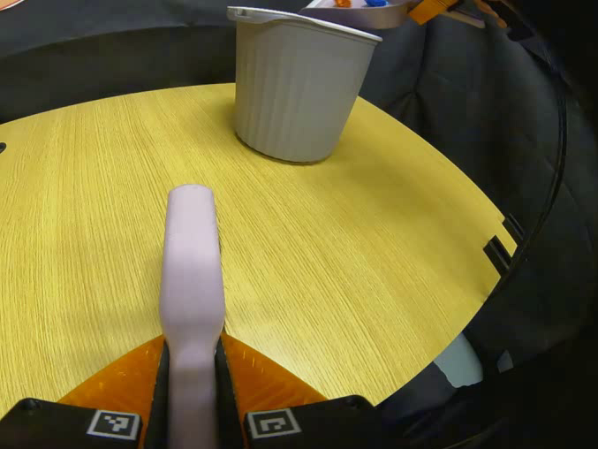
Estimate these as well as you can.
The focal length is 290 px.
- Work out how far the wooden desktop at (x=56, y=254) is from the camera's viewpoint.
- 21.7 centimeters
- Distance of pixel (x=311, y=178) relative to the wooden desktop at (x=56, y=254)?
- 37.4 centimeters
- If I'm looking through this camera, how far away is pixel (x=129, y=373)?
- 8.9 centimeters
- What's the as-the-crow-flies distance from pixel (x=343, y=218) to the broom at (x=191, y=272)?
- 28.8 centimeters
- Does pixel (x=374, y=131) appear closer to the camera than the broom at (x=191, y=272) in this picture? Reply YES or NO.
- NO
